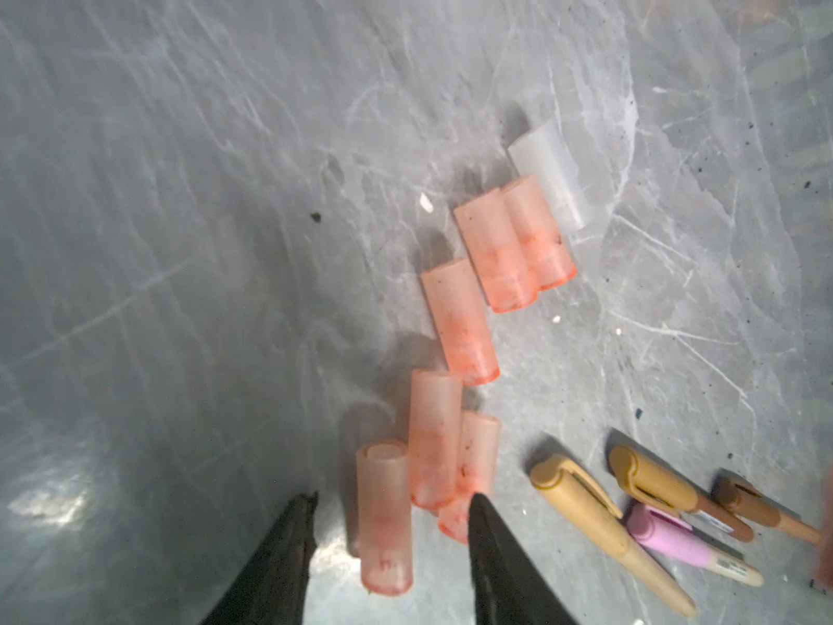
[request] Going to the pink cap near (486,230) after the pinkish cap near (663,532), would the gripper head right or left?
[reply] left
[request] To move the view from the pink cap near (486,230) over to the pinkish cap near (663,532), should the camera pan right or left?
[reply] right
